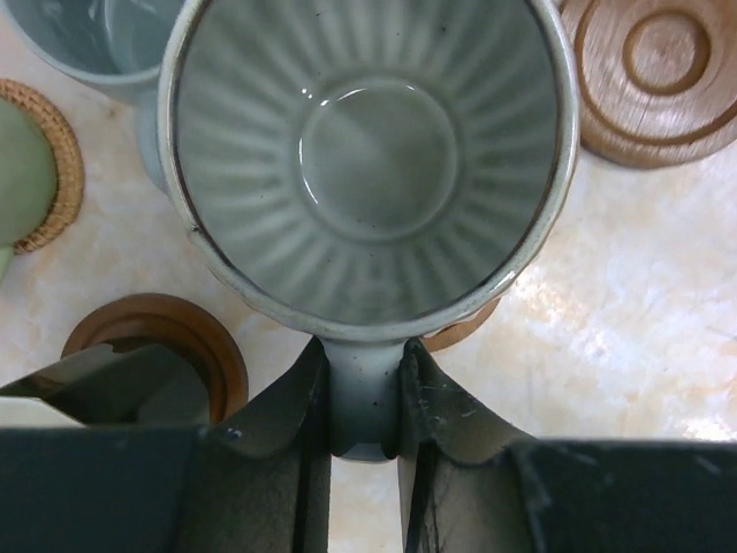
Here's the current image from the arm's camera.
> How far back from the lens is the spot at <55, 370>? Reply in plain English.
0.197m.
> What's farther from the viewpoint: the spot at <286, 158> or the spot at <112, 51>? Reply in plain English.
The spot at <112, 51> is the more distant one.
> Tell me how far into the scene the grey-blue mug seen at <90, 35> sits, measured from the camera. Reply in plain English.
That's 0.221m.
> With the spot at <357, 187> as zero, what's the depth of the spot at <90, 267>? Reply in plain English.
The spot at <90, 267> sits 0.149m further back.
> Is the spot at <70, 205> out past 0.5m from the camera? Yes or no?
No.
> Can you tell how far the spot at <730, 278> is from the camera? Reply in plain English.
0.262m.
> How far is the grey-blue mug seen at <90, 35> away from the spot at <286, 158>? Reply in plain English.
Around 0.157m, point to point.
